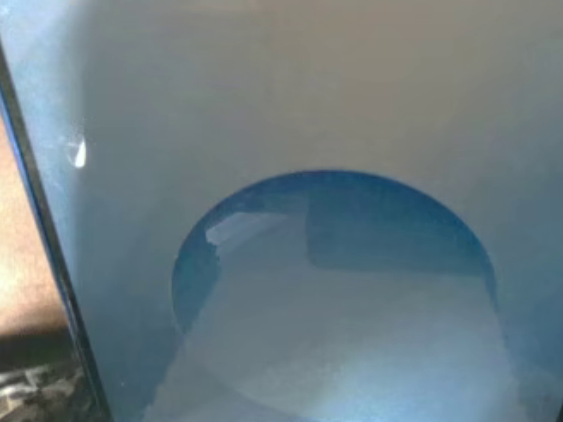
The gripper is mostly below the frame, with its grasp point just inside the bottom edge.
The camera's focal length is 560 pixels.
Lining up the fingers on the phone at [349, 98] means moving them 0.002 m to the right and 0.056 m up.
